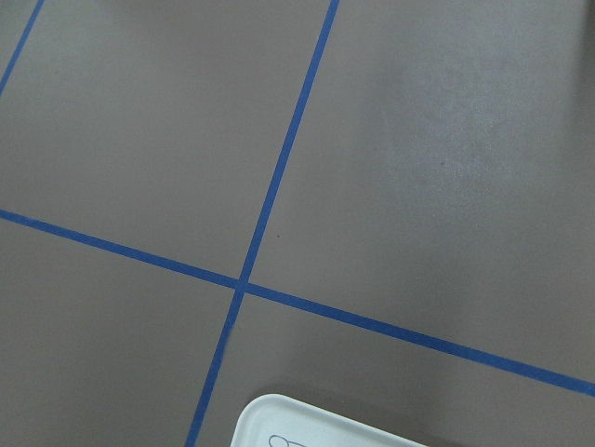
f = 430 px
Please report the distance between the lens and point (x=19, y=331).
18.1 in.

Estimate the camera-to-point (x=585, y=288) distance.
14.3 in.

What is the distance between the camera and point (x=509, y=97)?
16.4 in.

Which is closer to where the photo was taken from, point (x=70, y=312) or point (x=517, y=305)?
Point (x=517, y=305).

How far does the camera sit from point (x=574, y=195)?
15.1 in.

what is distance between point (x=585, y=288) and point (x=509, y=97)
7.4 in.

